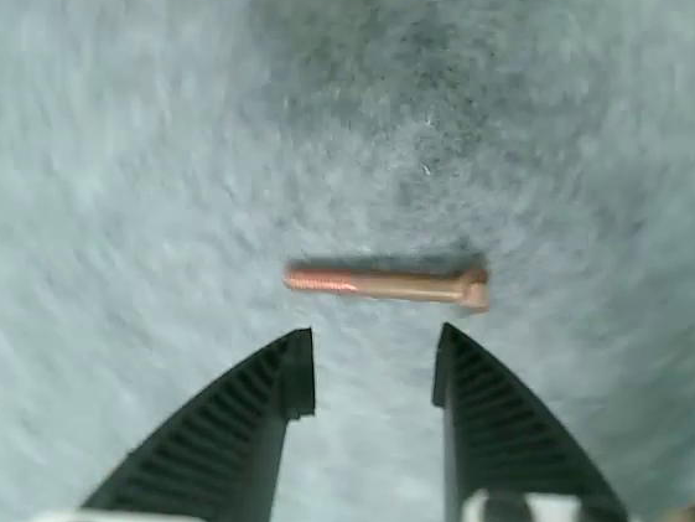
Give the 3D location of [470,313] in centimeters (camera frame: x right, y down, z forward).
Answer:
(4.6, 1.9, 21.0)

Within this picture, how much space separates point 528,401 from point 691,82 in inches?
5.48

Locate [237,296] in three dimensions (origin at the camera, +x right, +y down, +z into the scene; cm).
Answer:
(-4.4, 1.4, 22.3)

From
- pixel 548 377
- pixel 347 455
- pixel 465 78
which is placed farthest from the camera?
pixel 347 455

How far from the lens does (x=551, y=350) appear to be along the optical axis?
20.8cm

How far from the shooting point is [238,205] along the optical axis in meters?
0.21

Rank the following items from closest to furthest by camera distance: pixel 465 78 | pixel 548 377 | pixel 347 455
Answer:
pixel 465 78, pixel 548 377, pixel 347 455

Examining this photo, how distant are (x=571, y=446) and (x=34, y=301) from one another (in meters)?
0.23

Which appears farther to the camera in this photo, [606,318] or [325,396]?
[325,396]

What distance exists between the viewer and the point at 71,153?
0.720 feet

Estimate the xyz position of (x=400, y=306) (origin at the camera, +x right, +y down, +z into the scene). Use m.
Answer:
(0.020, 0.017, 0.214)

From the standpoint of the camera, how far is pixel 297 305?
0.722 ft

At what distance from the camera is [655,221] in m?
0.19

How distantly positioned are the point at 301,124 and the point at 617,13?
0.11 meters

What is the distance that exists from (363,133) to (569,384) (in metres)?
0.12

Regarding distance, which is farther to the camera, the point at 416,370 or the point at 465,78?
the point at 416,370

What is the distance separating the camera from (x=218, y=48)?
20.1 centimetres

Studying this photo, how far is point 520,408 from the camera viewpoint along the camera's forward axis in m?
0.10

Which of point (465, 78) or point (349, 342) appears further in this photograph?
point (349, 342)

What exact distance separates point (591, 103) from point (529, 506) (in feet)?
0.49

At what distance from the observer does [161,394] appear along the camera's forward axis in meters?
0.24

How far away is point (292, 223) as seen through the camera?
8.35 inches

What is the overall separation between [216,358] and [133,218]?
0.215ft
